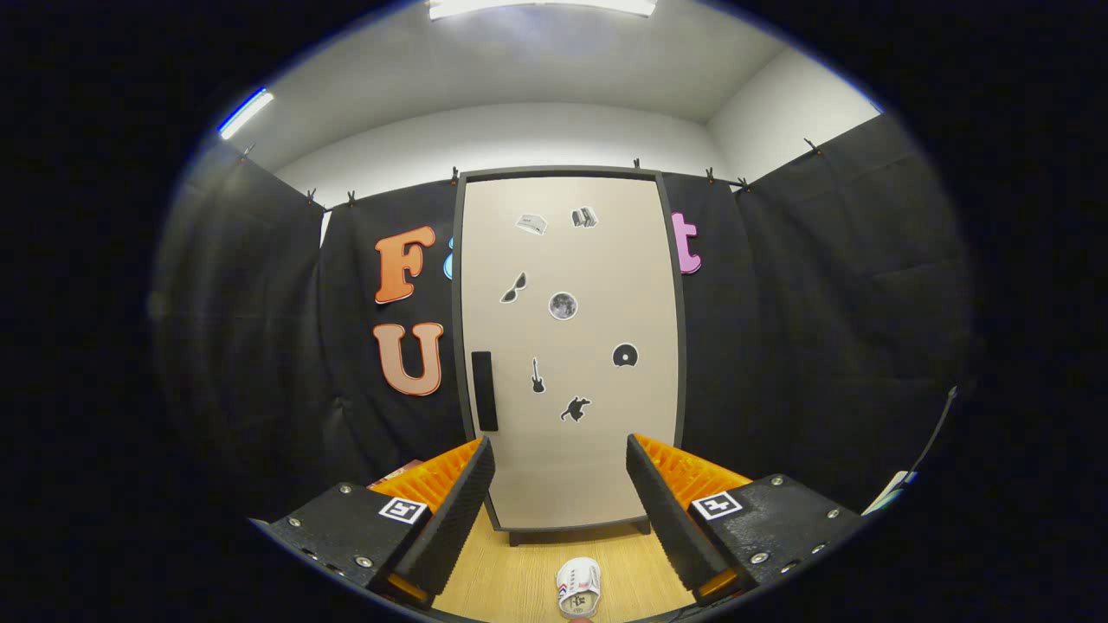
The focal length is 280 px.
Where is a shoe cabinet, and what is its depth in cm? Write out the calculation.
Position in the image: (567, 346)
Opposite edges: (459, 347), (684, 353)
Apparent size = √((684 − 459)² + (353 − 347)²) = 225 px
Real size ≈ 36.3 cm
Distance from the camera = focal length × real size ÷ apparent size = 280 × 36.3 ÷ 225 = 45.2 cm
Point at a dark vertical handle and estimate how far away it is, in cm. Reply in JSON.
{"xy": [485, 391], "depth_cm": 39.5}
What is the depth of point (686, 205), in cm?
98.5
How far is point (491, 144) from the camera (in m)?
1.184
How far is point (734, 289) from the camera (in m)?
0.977
